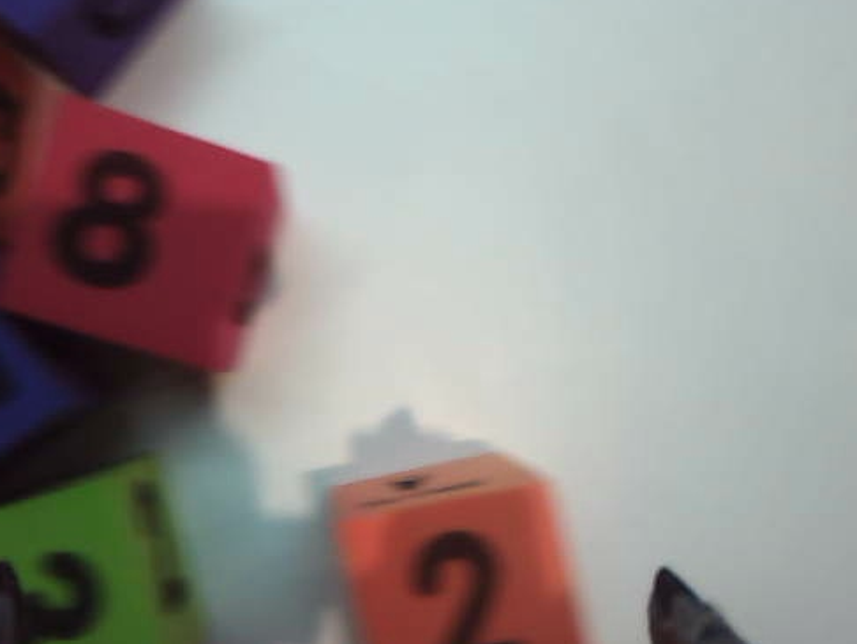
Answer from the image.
Of the green block seen at (90, 547) and the orange block seen at (452, 547), how many sit further left in the photo than the orange block seen at (452, 547): none or one?
one
If the aim is to nudge the green block seen at (90, 547) so it ends up nearer the orange block seen at (452, 547), should the gripper contact the green block seen at (90, 547) on its right or left side from the camera's perspective?
left
